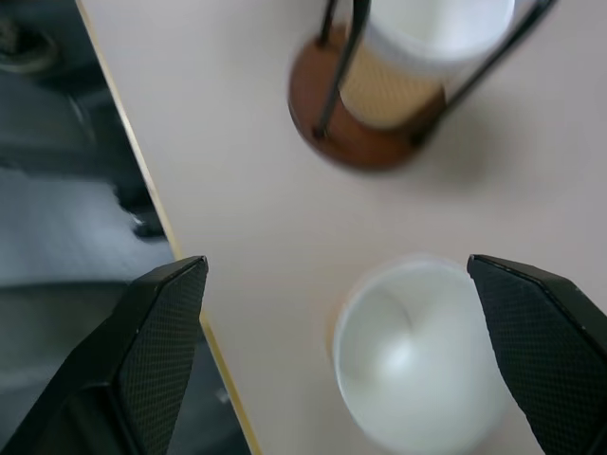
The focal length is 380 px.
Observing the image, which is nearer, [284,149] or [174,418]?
[174,418]

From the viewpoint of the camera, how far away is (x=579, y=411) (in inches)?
2.47

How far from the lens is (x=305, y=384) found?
221 mm

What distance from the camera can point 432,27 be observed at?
6.26 inches

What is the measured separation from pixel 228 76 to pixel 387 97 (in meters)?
0.113

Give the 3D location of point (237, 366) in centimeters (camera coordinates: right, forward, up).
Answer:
(-3.6, 22.1, -8.2)

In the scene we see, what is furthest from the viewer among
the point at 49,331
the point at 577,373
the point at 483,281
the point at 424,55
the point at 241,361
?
the point at 49,331

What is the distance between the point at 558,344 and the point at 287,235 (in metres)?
0.178

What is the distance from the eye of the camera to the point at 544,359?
71mm

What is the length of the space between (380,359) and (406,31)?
0.568ft

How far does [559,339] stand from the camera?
0.223 feet

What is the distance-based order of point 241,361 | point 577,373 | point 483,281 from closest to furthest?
1. point 577,373
2. point 483,281
3. point 241,361

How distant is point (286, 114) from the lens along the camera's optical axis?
0.251m

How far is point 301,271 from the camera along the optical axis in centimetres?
23.3

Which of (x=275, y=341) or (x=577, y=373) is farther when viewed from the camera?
(x=275, y=341)

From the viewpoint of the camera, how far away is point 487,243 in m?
0.245

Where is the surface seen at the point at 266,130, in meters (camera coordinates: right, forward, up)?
(-0.021, 0.248, 0.065)

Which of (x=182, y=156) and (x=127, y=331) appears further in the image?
(x=182, y=156)

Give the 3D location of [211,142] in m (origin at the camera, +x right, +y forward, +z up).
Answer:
(-0.056, 0.243, 0.055)

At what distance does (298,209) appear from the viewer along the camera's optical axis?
0.788ft

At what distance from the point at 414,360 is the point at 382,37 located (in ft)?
0.545

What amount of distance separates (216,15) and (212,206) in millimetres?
136

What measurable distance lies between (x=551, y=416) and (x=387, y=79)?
15.6 cm
